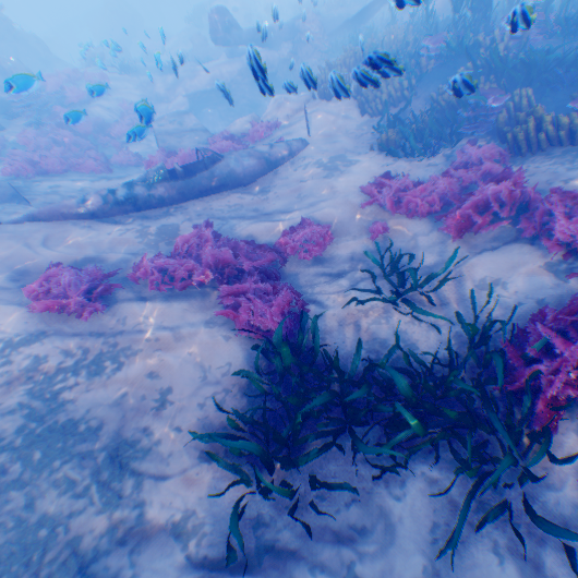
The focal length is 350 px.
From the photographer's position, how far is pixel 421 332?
531 cm

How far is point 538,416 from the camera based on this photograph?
3.82 metres

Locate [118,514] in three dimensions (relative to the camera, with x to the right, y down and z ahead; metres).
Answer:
(-2.05, 2.70, 4.25)

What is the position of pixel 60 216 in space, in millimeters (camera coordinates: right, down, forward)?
(-5616, -1794, 8624)

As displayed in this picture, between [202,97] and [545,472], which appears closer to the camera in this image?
[545,472]

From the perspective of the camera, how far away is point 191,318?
6.41 metres

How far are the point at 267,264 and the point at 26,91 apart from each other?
625 cm

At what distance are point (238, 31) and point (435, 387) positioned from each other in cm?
2266

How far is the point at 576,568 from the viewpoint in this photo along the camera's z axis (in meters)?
3.10

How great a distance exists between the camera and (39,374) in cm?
559

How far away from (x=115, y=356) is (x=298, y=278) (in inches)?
138

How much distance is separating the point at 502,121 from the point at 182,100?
1906cm

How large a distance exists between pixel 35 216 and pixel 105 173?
5.13m

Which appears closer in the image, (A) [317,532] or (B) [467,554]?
(B) [467,554]

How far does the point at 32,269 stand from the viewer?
23.6 ft

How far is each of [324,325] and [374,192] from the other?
362 centimetres

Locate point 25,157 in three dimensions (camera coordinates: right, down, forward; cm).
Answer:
(-1058, -530, 1407)

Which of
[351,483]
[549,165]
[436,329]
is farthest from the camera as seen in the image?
[549,165]

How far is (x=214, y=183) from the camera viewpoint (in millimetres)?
9990

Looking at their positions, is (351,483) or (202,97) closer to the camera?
(351,483)

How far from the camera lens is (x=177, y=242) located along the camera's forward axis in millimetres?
7350

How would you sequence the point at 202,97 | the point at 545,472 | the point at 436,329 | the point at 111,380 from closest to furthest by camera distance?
the point at 545,472 → the point at 436,329 → the point at 111,380 → the point at 202,97

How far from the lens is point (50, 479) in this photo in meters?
4.58
